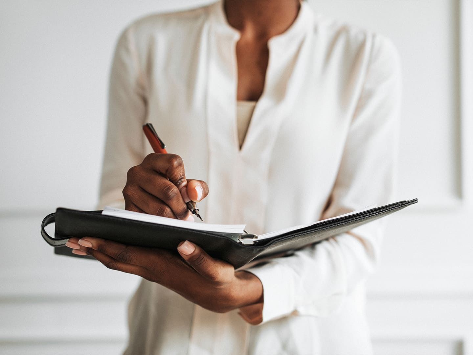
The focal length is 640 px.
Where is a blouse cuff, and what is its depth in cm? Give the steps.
Pixel: (276, 290)
Opposite edges: (270, 262), (281, 317)
Apparent size = sqrt((281 - 270)**2 + (317 - 262)**2) = 56 px
Actual size ~ 7.8 cm
Distance from the camera = focal length * actual size / apparent size = 640 * 7.8 / 56 = 89.1 cm
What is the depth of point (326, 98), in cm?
104.7
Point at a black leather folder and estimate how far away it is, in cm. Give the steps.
Pixel: (203, 238)
Opposite edges: (41, 233), (416, 201)
Apparent size = sqrt((416 - 41)**2 + (233 - 201)**2) = 376 px
Actual size ~ 41.5 cm
Distance from the camera = focal length * actual size / apparent size = 640 * 41.5 / 376 = 70.6 cm
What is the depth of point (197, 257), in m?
0.723
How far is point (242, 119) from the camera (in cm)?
104.0
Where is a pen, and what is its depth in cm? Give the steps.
Pixel: (163, 150)
Opposite edges: (146, 124), (202, 221)
Apparent size = sqrt((202 - 146)**2 + (221 - 124)**2) = 112 px
Actual size ~ 15.4 cm
Distance from the camera = focal length * actual size / apparent size = 640 * 15.4 / 112 = 88.0 cm
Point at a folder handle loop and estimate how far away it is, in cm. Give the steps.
Pixel: (49, 237)
Opposite edges: (45, 217), (57, 246)
Apparent size = sqrt((57 - 45)**2 + (246 - 217)**2) = 31 px
Actual size ~ 3.5 cm
Distance from the camera = focal length * actual size / apparent size = 640 * 3.5 / 31 = 72.3 cm
